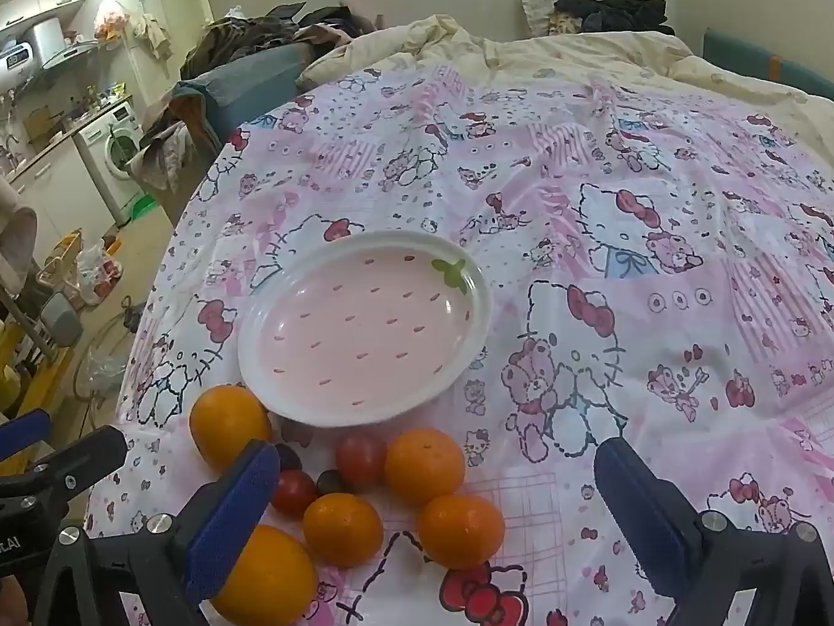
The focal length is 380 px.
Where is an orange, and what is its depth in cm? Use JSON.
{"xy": [423, 467], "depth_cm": 19.2}
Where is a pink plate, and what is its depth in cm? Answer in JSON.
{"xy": [368, 325], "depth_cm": 30.4}
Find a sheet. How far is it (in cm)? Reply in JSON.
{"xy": [698, 291], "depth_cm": 26.1}
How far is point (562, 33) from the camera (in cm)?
104.5
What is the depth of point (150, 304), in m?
0.380
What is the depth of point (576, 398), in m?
0.232
